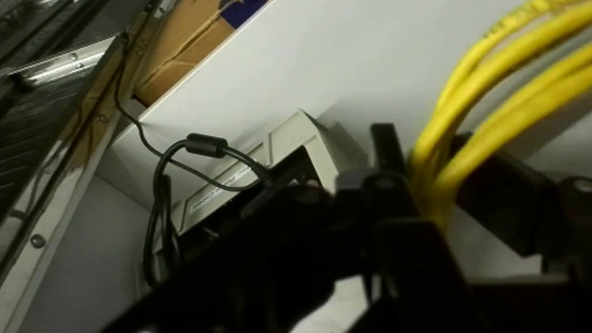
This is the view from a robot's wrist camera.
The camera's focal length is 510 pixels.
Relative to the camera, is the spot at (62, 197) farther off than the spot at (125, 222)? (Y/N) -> N
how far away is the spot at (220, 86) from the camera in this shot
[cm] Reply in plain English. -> Depth: 50 centimetres.
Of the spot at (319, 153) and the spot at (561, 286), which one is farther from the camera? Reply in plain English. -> That's the spot at (319, 153).
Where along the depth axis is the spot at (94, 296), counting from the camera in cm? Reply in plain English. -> 46 centimetres.
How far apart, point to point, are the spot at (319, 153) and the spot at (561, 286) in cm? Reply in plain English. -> ~35 centimetres
